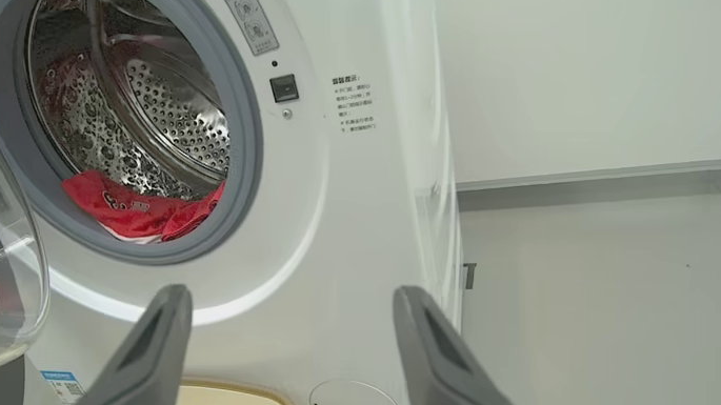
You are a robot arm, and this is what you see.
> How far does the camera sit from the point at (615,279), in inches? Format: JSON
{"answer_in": 32.1}
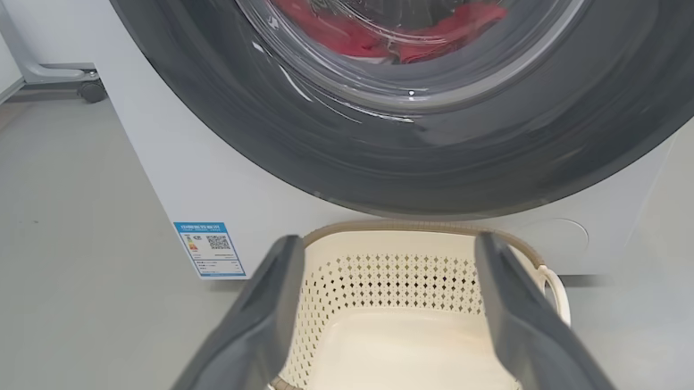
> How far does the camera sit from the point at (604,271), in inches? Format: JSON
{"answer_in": 21.0}
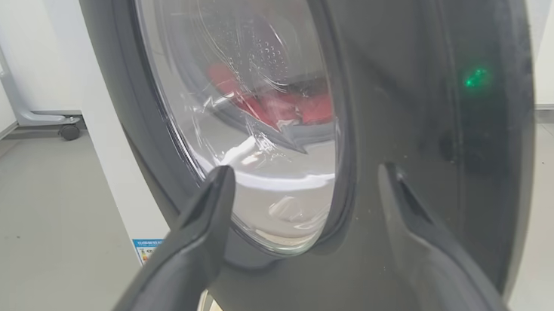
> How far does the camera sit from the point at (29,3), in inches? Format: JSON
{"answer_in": 34.6}
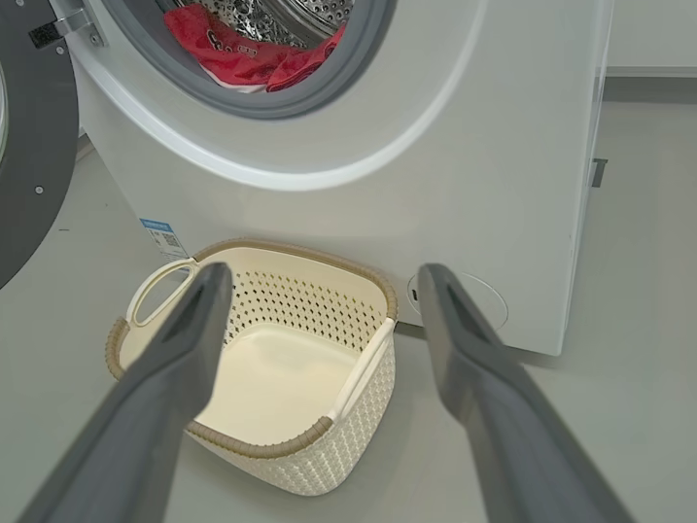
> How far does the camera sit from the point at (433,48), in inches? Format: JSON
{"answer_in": 13.3}
